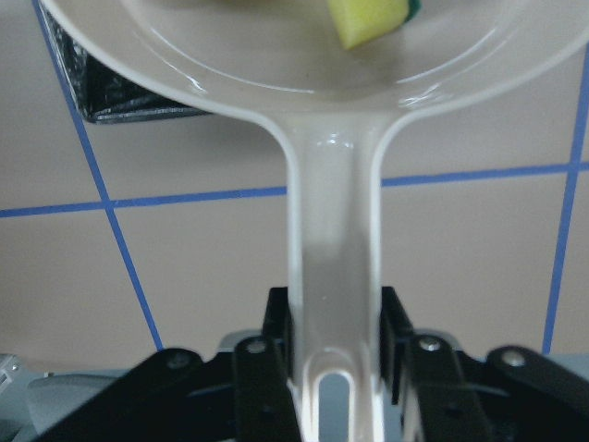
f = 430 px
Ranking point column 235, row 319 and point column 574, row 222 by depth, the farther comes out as point column 235, row 319.
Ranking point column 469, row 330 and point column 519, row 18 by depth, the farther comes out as point column 469, row 330.
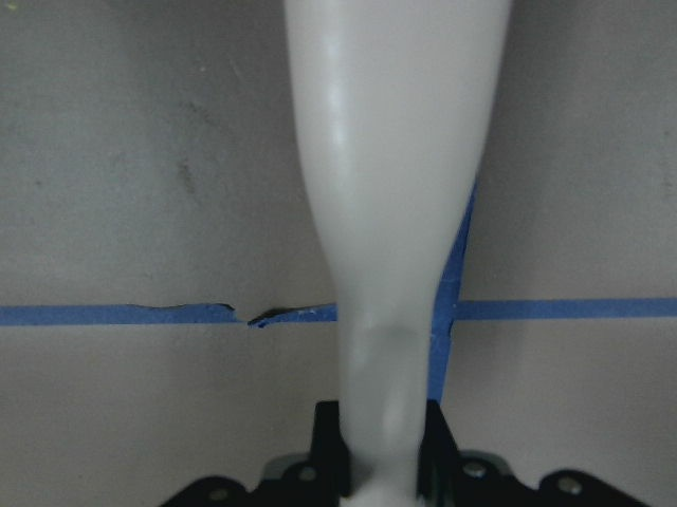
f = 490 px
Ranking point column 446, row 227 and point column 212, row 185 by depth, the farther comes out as point column 212, row 185.
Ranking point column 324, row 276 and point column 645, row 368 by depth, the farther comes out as point column 645, row 368.
